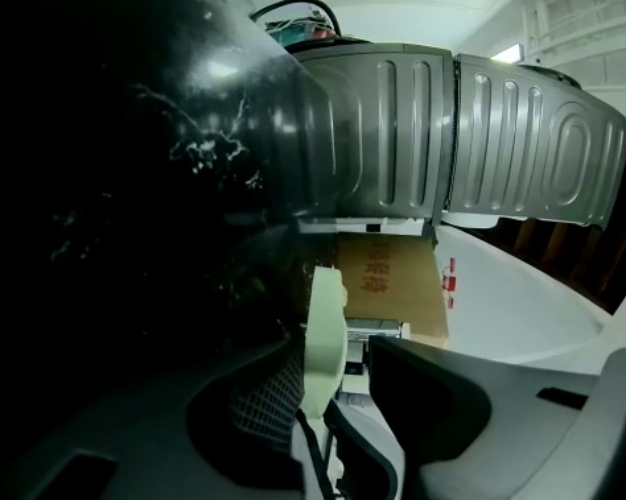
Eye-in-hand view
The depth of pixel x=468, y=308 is 1186 millimetres.
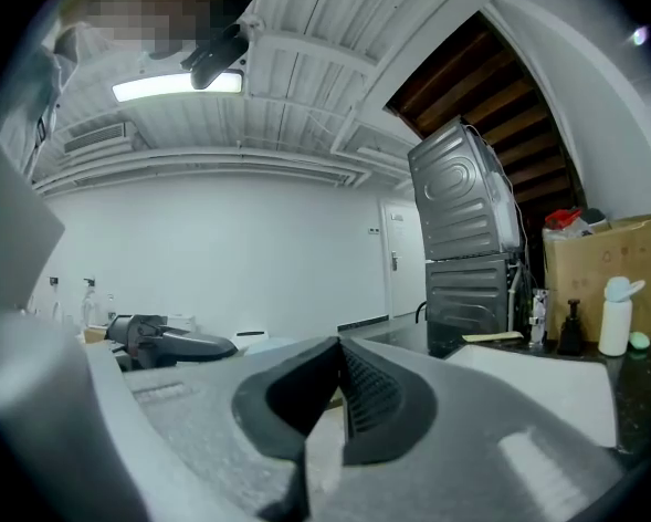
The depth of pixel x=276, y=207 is 2328 millimetres.
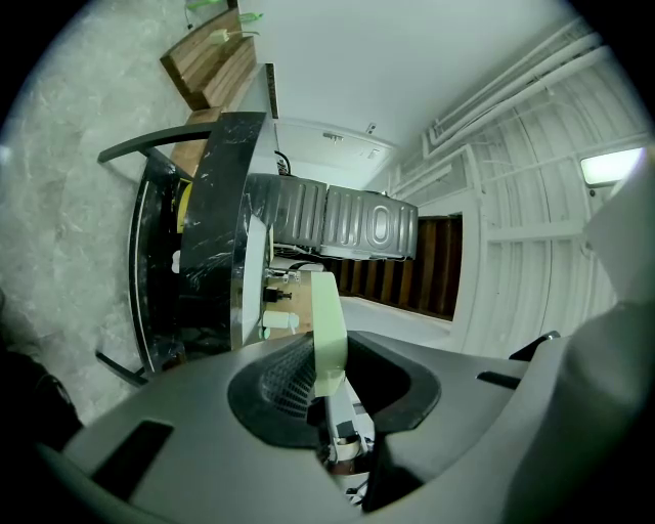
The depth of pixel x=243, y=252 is 397 millimetres.
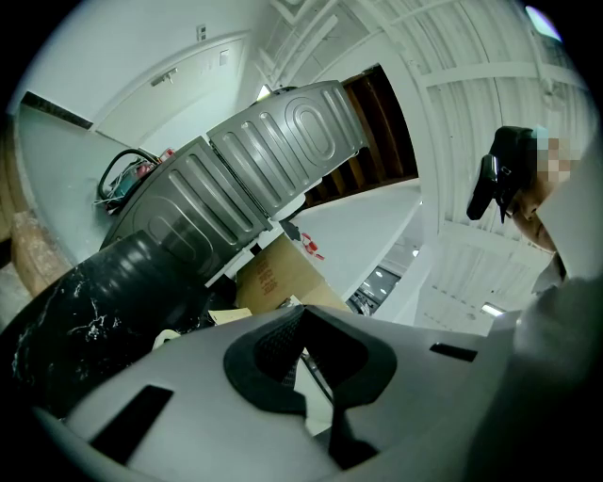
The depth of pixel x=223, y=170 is 529 millimetres.
